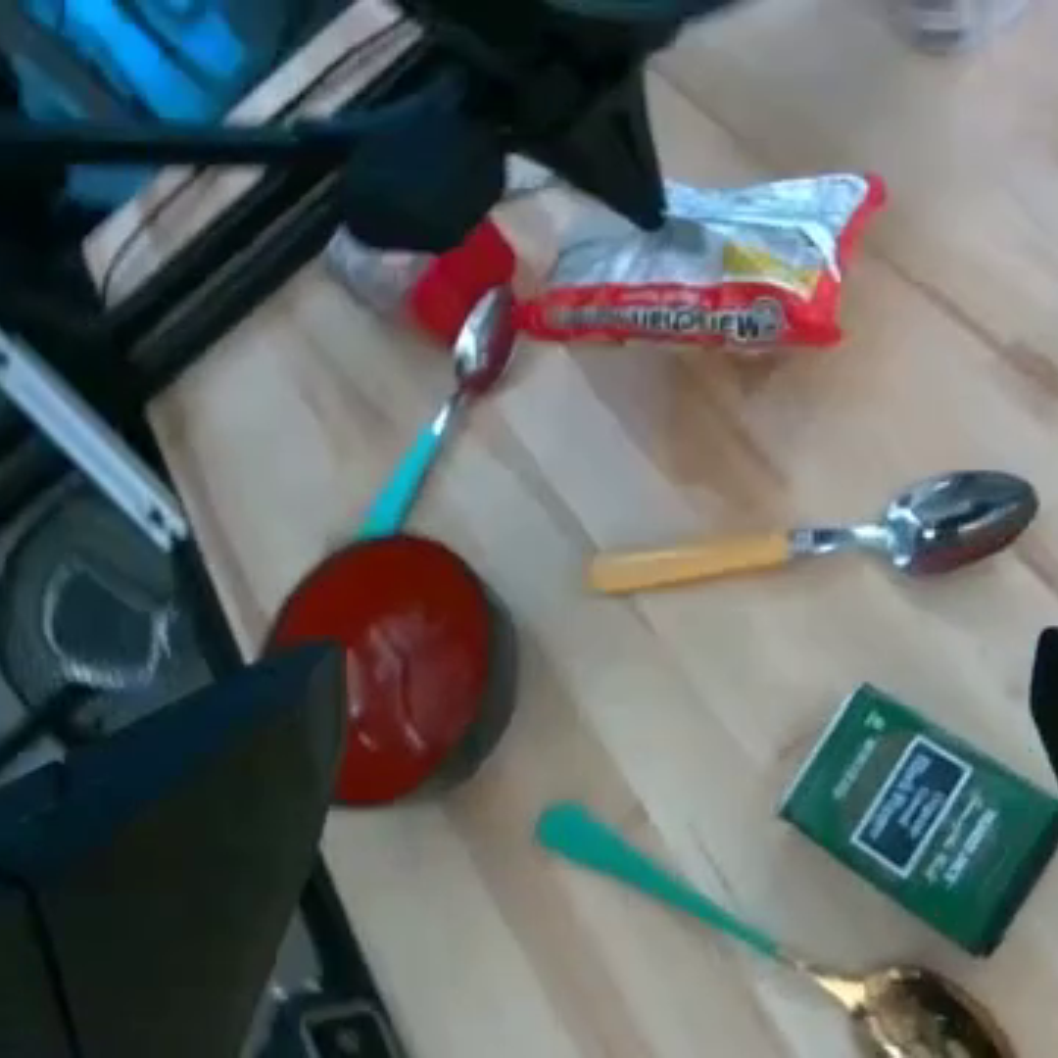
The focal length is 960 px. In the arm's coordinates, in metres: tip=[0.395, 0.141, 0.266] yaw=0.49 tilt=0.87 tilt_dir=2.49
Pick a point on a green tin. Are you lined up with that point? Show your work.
Green tin: at (924, 809)
Going straight down, the gripper lands at: (984, 844)
Offset right in the image ≈ -0.017 m
Offset up in the image ≈ 0.013 m
Image right, in the arm's axes = (cos(yaw), sin(yaw)) = (cos(0.49), sin(0.49)) = (0.882, 0.471)
Image up, in the arm's axes = (-sin(yaw), cos(yaw)) = (-0.471, 0.882)
Move = offset right × image right + offset up × image up = -0.017 × (0.882, 0.471) + 0.013 × (-0.471, 0.882) = (-0.021, 0.003) m
Target = tip + move = (0.395, 0.141) + (-0.021, 0.003) = (0.374, 0.144) m
Length of the move = √((-0.021)² + 0.003²) = 0.021 m
Lined up (within 0.02 m)? 0.021 ≥ 0.02, so no
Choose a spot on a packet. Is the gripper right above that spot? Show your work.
Packet: at (718, 268)
Going straight down, the gripper lands at: (984, 844)
Offset right in the image ≈ -0.068 m
Offset up in the image ≈ 0.222 m
Image right, in the arm's axes = (cos(yaw), sin(yaw)) = (cos(0.49), sin(0.49)) = (0.882, 0.471)
Image up, in the arm's axes = (-sin(yaw), cos(yaw)) = (-0.471, 0.882)
Move = offset right × image right + offset up × image up = -0.068 × (0.882, 0.471) + 0.222 × (-0.471, 0.882) = (-0.165, 0.164) m
Target = tip + move = (0.395, 0.141) + (-0.165, 0.164) = (0.230, 0.305) m
Length of the move = √((-0.165)² + 0.164²) = 0.233 m
Lined up (within 0.02 m)? 0.233 ≥ 0.02, so no
